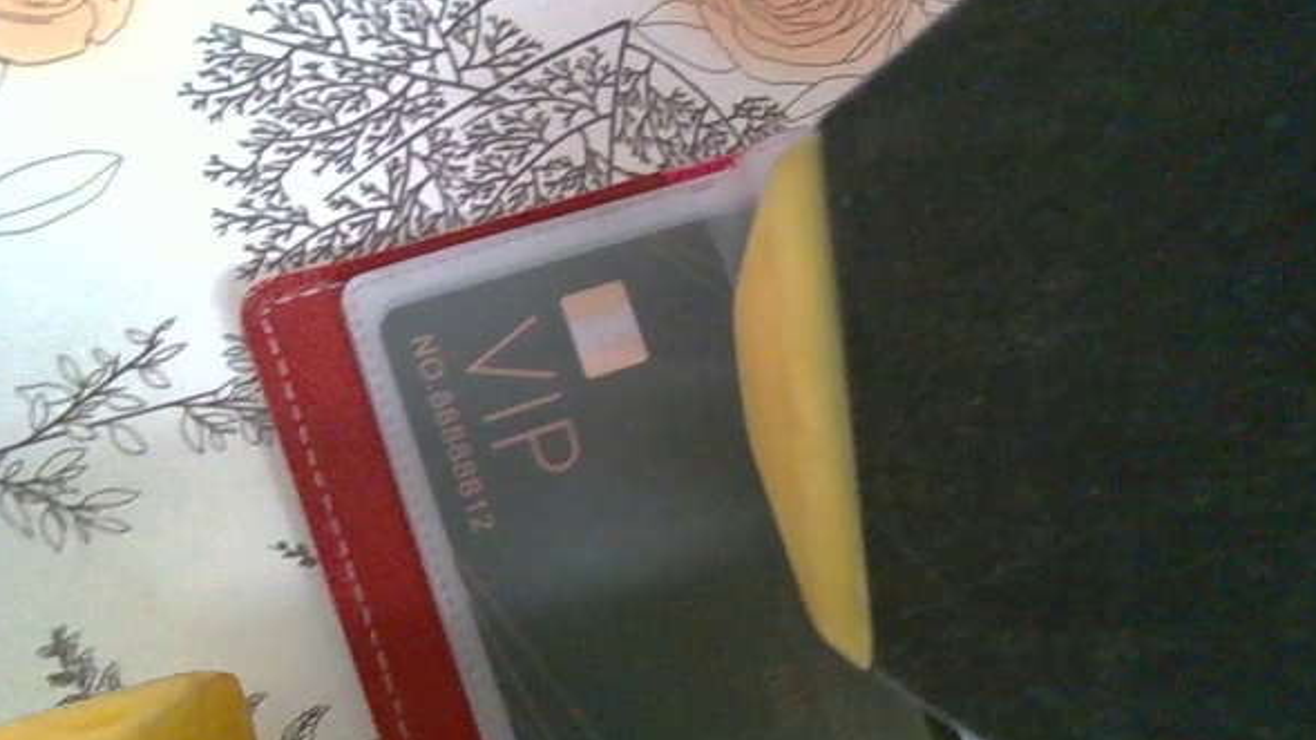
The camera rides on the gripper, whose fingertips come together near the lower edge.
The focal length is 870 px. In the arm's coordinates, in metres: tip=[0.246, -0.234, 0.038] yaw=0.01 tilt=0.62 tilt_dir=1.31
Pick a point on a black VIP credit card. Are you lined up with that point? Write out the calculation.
Black VIP credit card: at (615, 613)
Where the gripper would land if it went straight down: (658, 681)
Gap right in the picture ~ -0.006 m
Gap up in the picture ~ 0.008 m
Picture right, in the arm's axes = (cos(yaw), sin(yaw)) = (cos(0.01), sin(0.01)) = (1.000, 0.010)
Picture up, in the arm's axes = (-sin(yaw), cos(yaw)) = (-0.010, 1.000)
Move = gap right * picture right + gap up * picture up = -0.006 * (1.000, 0.010) + 0.008 * (-0.010, 1.000) = (-0.006, 0.008) m
New position = tip + move = (0.246, -0.234) + (-0.006, 0.008) = (0.240, -0.226) m
Distance to move = sqrt((-0.006)**2 + 0.008**2) = 0.010 m
Lined up (within 0.02 m)? 0.010 < 0.02, so yes
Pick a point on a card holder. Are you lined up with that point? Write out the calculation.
Card holder: at (369, 591)
Where the gripper would land if it went straight down: (658, 681)
Gap right in the picture ~ -0.036 m
Gap up in the picture ~ 0.011 m
Picture right, in the arm's axes = (cos(yaw), sin(yaw)) = (cos(0.01), sin(0.01)) = (1.000, 0.010)
Picture up, in the arm's axes = (-sin(yaw), cos(yaw)) = (-0.010, 1.000)
Move = gap right * picture right + gap up * picture up = -0.036 * (1.000, 0.010) + 0.011 * (-0.010, 1.000) = (-0.036, 0.011) m
New position = tip + move = (0.246, -0.234) + (-0.036, 0.011) = (0.210, -0.223) m
Distance to move = sqrt((-0.036)**2 + 0.011**2) = 0.038 m
Lined up (within 0.02 m)? 0.038 >= 0.02, so no
